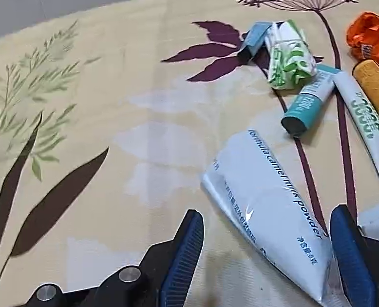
measured depth of the white pouch at (266, 209): 5.0 inches.
range pixel (28, 208) to the white pouch at (266, 209): 6.0 inches.
pixel (197, 193) z distance from camera: 6.5 inches.
less depth (pixel (266, 304) vs pixel (203, 105)): Pixel (266, 304).
distance pixel (197, 193) to pixel (203, 105): 2.9 inches.
3D distance between pixel (322, 260) and pixel (197, 30): 10.1 inches.
3D dist pixel (266, 304) to pixel (365, 65): 7.0 inches.
